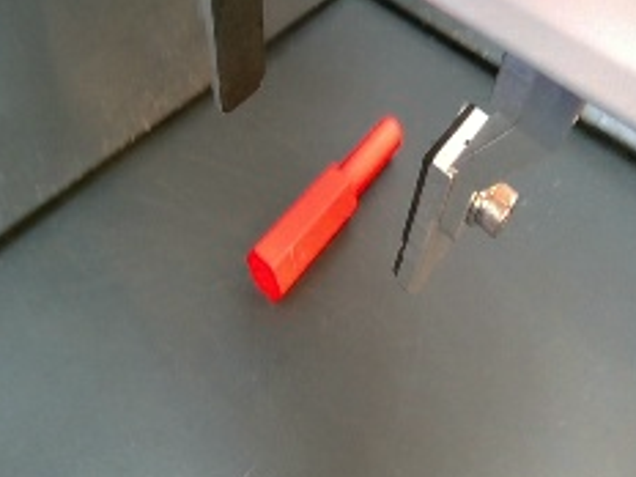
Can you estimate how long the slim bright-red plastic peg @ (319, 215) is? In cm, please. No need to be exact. 10 centimetres
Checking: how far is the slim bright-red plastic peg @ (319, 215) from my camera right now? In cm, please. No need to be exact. 19 centimetres
